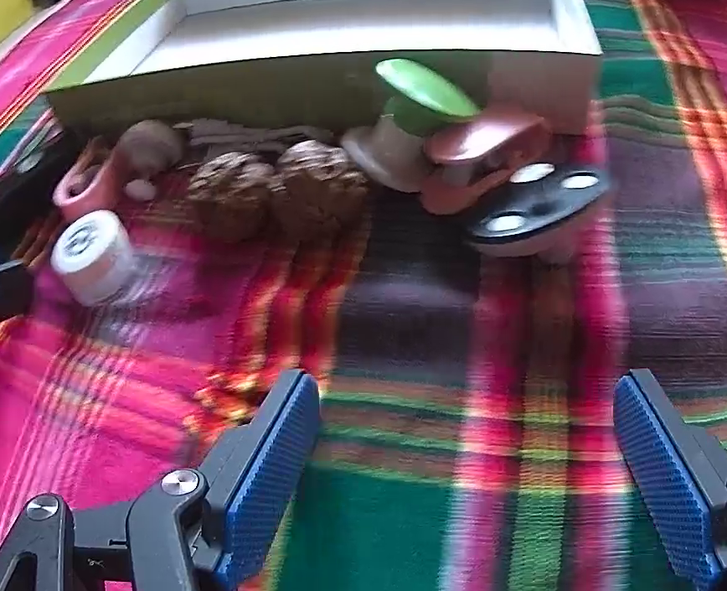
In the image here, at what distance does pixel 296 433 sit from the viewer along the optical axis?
106 millimetres

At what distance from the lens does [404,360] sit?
5.29 inches

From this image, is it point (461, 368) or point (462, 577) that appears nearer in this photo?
point (462, 577)

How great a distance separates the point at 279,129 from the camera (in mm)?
192

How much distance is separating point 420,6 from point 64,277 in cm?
22.8

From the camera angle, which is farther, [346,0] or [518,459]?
[346,0]

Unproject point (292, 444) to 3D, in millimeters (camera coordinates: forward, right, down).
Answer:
(104, -15, 31)

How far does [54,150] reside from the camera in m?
0.195

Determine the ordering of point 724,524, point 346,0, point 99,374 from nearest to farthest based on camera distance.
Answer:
1. point 724,524
2. point 99,374
3. point 346,0

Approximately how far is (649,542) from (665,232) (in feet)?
0.321

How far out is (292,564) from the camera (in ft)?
0.354

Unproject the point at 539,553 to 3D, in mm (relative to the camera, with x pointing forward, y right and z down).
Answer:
(99, 36, 58)

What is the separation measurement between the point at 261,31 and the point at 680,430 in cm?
28.2

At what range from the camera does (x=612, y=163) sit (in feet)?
0.534

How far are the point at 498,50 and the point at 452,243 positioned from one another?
0.220 ft

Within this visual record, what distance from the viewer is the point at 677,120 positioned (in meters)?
0.173

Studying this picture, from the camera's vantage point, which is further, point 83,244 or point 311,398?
point 83,244

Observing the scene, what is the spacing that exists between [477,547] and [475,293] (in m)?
0.069

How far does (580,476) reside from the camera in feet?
0.352

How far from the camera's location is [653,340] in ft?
0.399

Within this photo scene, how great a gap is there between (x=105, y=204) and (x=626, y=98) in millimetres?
217

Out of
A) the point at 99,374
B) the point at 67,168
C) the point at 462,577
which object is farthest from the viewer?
the point at 67,168

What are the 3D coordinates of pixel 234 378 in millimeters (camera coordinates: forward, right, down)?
(139, -36, 23)
